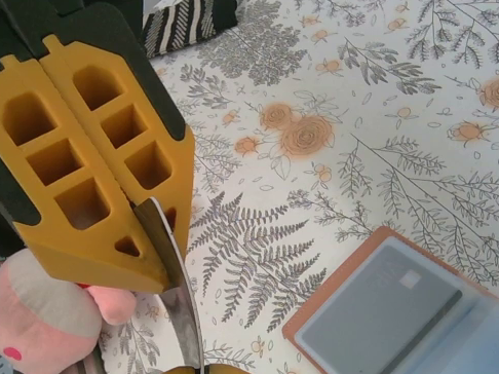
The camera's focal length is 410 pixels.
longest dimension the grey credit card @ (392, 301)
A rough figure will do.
93 mm
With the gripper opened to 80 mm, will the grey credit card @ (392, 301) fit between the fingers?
yes
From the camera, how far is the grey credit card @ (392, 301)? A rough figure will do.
253 mm
